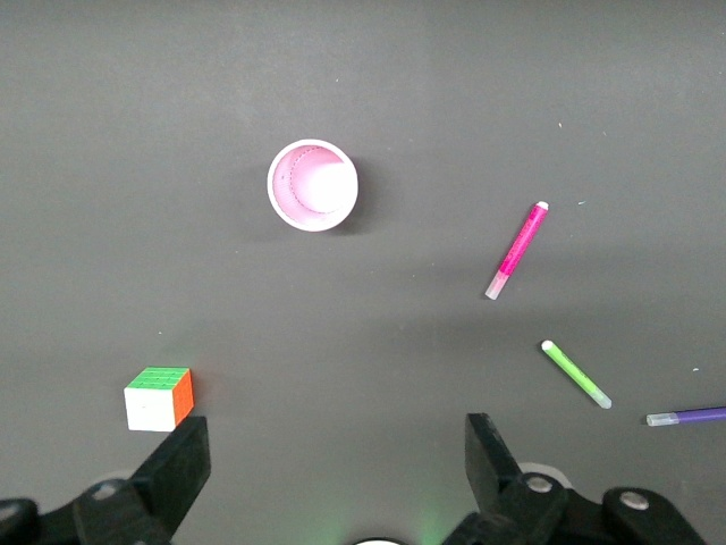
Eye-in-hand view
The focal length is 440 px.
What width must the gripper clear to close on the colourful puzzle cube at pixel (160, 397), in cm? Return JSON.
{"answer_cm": 8.5}
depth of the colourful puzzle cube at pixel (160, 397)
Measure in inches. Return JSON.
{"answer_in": 21.6}
